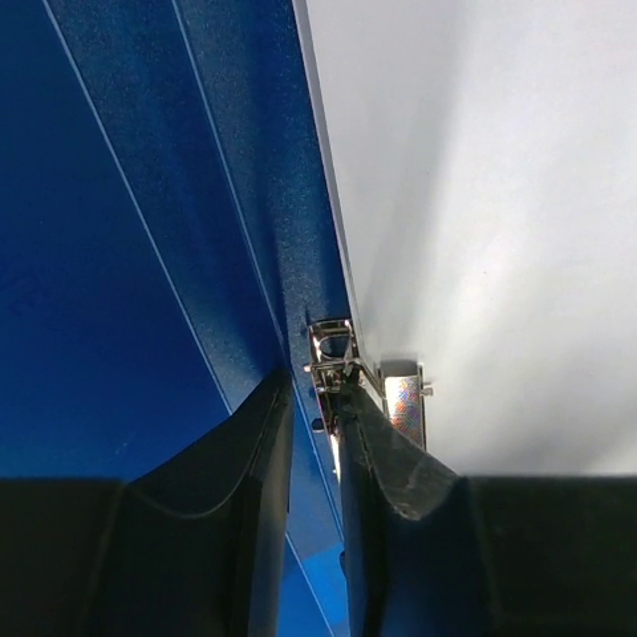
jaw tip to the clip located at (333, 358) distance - 16 millimeters
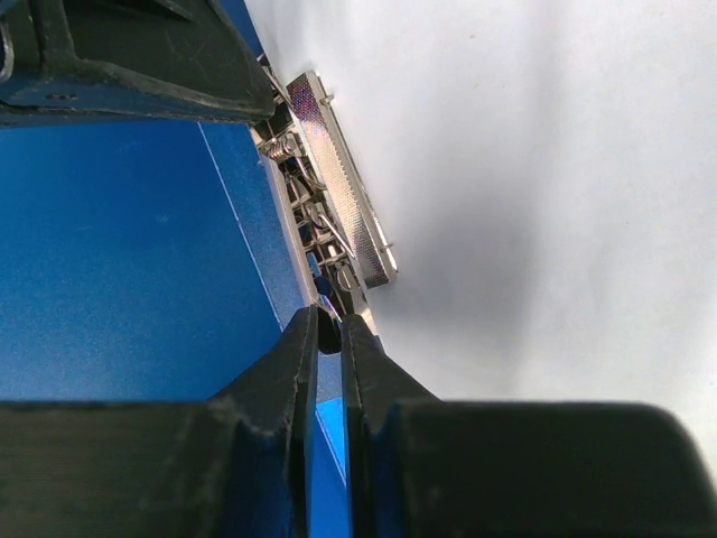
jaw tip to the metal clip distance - 44 millimeters
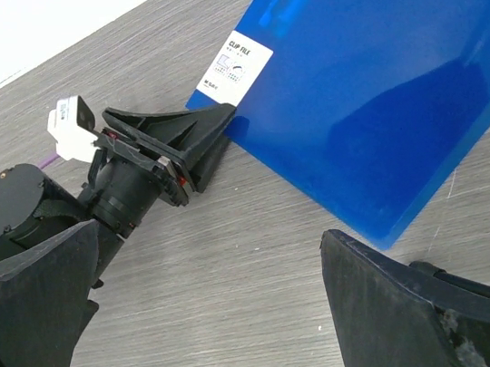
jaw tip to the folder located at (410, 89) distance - 272 millimeters
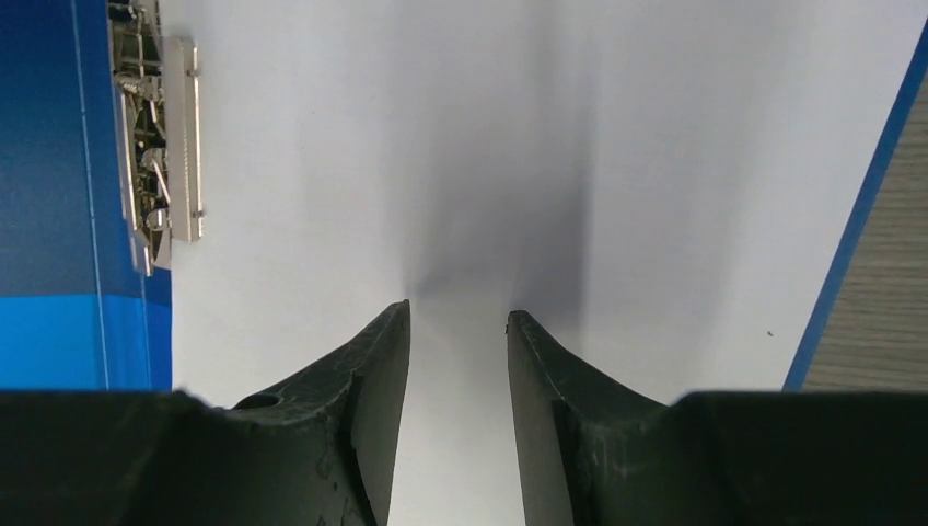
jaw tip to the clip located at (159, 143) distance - 118 millimeters
